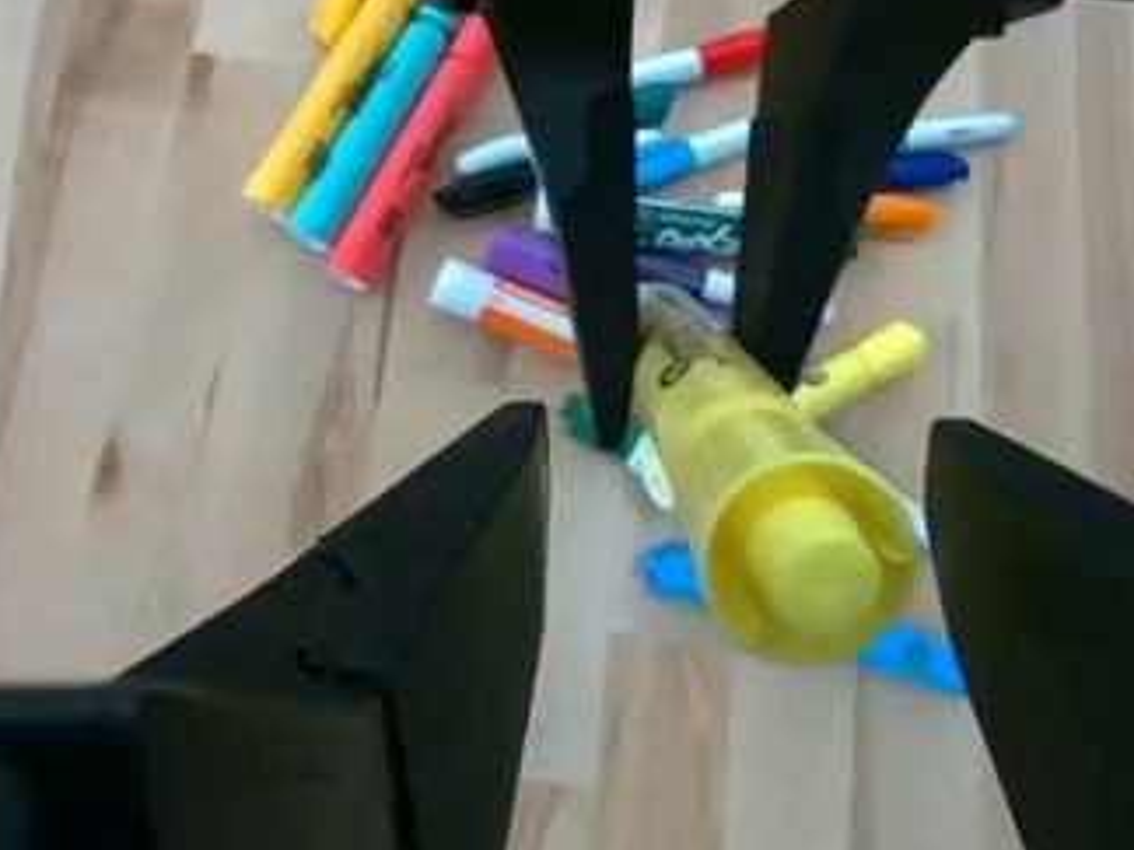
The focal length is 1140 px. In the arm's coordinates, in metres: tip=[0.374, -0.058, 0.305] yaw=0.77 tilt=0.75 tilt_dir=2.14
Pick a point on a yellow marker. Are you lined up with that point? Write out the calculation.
Yellow marker: at (334, 92)
Where the gripper would land if lowered straight down: (748, 463)
Gap right in the image ≈ -0.076 m
Gap up in the image ≈ 0.188 m
Image right, in the arm's axes = (cos(yaw), sin(yaw)) = (cos(0.77), sin(0.77)) = (0.718, 0.696)
Image up, in the arm's axes = (-sin(yaw), cos(yaw)) = (-0.696, 0.718)
Move = gap right × image right + gap up × image up = -0.076 × (0.718, 0.696) + 0.188 × (-0.696, 0.718) = (-0.185, 0.082) m
Target = tip + move = (0.374, -0.058) + (-0.185, 0.082) = (0.189, 0.024) m
Length of the move = √((-0.185)² + 0.082²) = 0.202 m
Lined up (within 0.02 m)? 0.202 ≥ 0.02, so no
